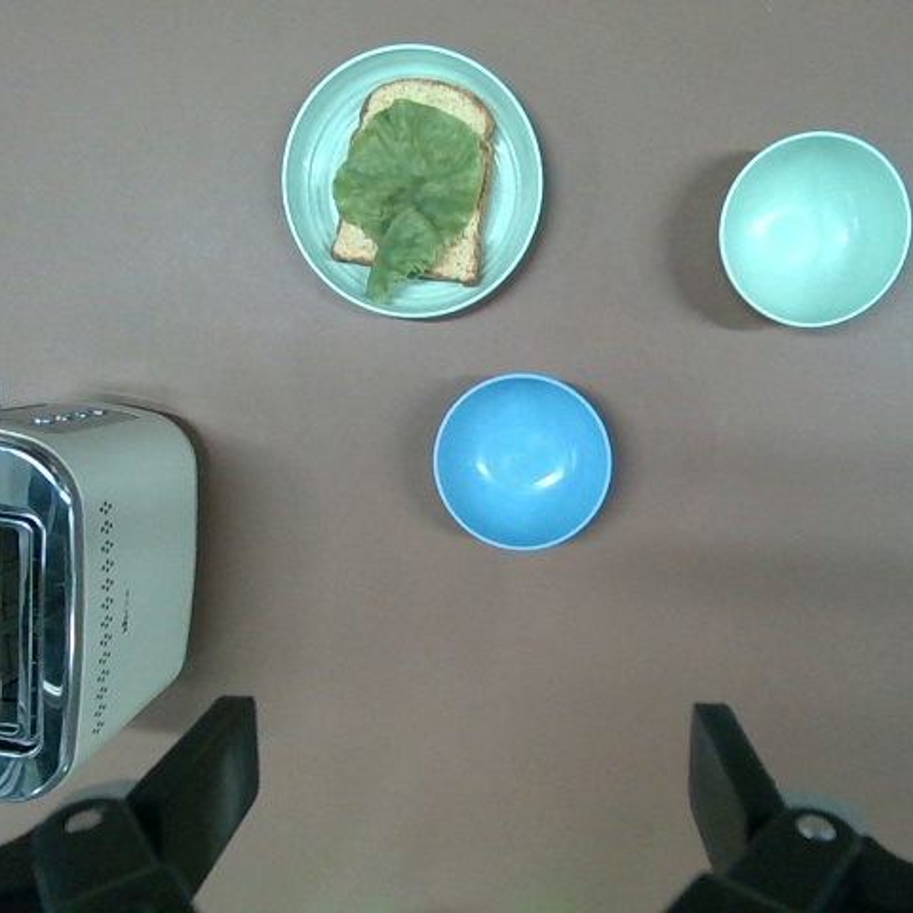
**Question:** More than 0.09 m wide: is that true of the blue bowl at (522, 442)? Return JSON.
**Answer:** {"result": true}

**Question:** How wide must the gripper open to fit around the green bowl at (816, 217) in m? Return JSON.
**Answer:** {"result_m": 0.133}

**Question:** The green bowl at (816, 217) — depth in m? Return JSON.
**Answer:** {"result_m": 0.562}

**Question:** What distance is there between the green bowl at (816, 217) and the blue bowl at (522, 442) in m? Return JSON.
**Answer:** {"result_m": 0.286}

